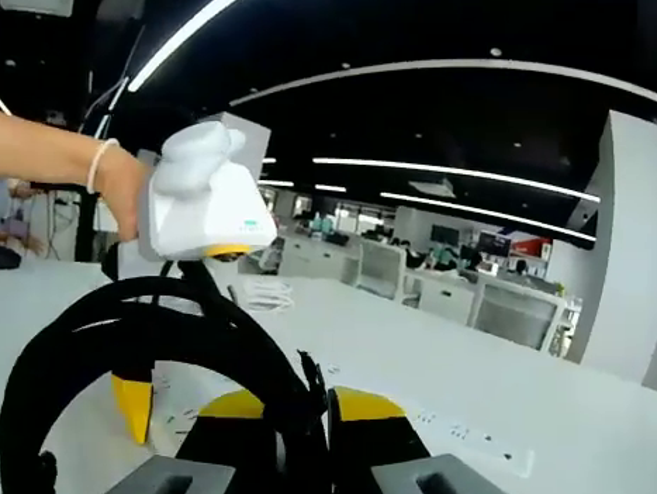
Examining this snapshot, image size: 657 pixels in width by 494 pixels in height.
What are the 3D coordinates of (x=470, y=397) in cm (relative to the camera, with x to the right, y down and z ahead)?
(19.3, 19.5, 32.5)

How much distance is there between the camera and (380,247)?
233.6 cm

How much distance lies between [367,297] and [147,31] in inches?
140.18

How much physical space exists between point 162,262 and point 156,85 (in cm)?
514.2

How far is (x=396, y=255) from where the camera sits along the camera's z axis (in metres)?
2.232

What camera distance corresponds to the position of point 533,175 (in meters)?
3.599

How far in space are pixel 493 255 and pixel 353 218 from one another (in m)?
2.477

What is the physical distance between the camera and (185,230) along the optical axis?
141 millimetres

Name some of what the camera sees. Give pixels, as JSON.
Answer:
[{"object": "cable coil", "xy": [35, 396]}]

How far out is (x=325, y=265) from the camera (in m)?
2.754

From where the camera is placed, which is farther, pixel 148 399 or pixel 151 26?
pixel 151 26

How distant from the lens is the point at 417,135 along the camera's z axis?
3960 mm

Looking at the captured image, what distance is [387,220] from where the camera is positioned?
509.3 cm

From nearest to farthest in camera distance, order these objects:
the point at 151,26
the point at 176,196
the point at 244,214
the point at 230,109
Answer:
1. the point at 176,196
2. the point at 244,214
3. the point at 151,26
4. the point at 230,109

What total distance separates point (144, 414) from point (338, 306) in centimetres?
55.9

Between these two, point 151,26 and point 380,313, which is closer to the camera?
point 380,313

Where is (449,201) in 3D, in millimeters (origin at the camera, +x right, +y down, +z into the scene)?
(2183, -820, 5014)

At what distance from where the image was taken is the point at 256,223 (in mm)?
166
